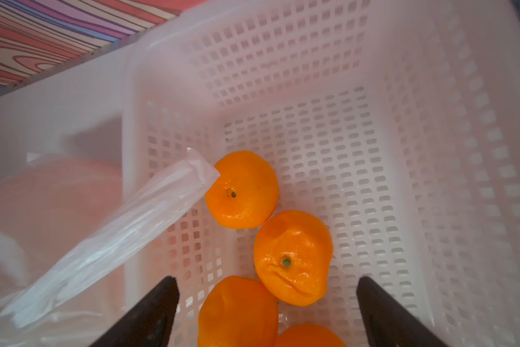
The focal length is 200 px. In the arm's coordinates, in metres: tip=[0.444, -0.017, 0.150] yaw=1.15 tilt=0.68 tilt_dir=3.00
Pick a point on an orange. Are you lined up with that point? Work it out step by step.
Orange: at (292, 245)
Where the gripper would land if lowered vertically: (287, 256)
Offset right in the picture: about 0.004 m
Offset up in the picture: about 0.007 m
Picture right, in the arm's axes = (cos(yaw), sin(yaw)) = (cos(1.15), sin(1.15)) = (0.408, 0.913)
Picture up, in the arm's axes = (-sin(yaw), cos(yaw)) = (-0.913, 0.408)
Move = offset right * picture right + offset up * picture up = 0.004 * (0.408, 0.913) + 0.007 * (-0.913, 0.408) = (-0.005, 0.007) m
Goal = tip + move = (0.444, -0.017) + (-0.005, 0.007) = (0.439, -0.010) m
Length of the move = sqrt((-0.005)^2 + 0.007^2) = 0.009 m
Lined up (within 0.02 m)? 0.009 < 0.02, so yes
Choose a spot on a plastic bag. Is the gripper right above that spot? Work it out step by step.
Plastic bag: at (181, 184)
Where the gripper would land if lowered vertically: (287, 256)
Offset right in the picture: about -0.052 m
Offset up in the picture: about 0.047 m
Picture right, in the arm's axes = (cos(yaw), sin(yaw)) = (cos(1.15), sin(1.15)) = (0.408, 0.913)
Picture up, in the arm's axes = (-sin(yaw), cos(yaw)) = (-0.913, 0.408)
Move = offset right * picture right + offset up * picture up = -0.052 * (0.408, 0.913) + 0.047 * (-0.913, 0.408) = (-0.064, -0.028) m
Goal = tip + move = (0.444, -0.017) + (-0.064, -0.028) = (0.380, -0.045) m
Length of the move = sqrt((-0.064)^2 + (-0.028)^2) = 0.070 m
Lined up (within 0.02 m)? 0.070 >= 0.02, so no
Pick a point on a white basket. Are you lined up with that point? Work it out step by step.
White basket: at (386, 95)
Where the gripper would land if lowered vertically: (287, 256)
Offset right in the picture: about 0.101 m
Offset up in the picture: about 0.146 m
Picture right, in the arm's axes = (cos(yaw), sin(yaw)) = (cos(1.15), sin(1.15)) = (0.408, 0.913)
Picture up, in the arm's axes = (-sin(yaw), cos(yaw)) = (-0.913, 0.408)
Move = offset right * picture right + offset up * picture up = 0.101 * (0.408, 0.913) + 0.146 * (-0.913, 0.408) = (-0.092, 0.152) m
Goal = tip + move = (0.444, -0.017) + (-0.092, 0.152) = (0.352, 0.135) m
Length of the move = sqrt((-0.092)^2 + 0.152^2) = 0.178 m
Lined up (within 0.02 m)? 0.178 >= 0.02, so no
